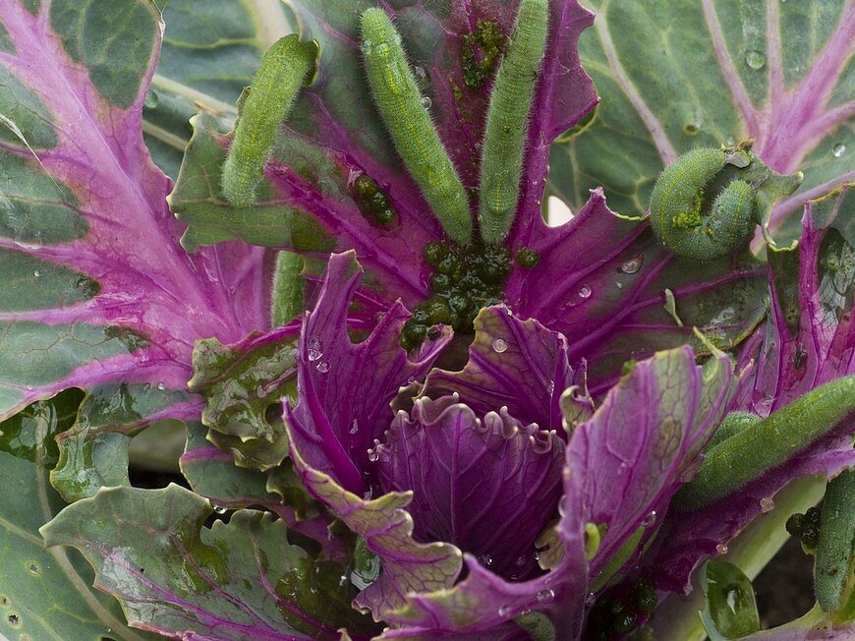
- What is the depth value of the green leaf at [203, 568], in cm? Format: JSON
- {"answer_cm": 16.6}
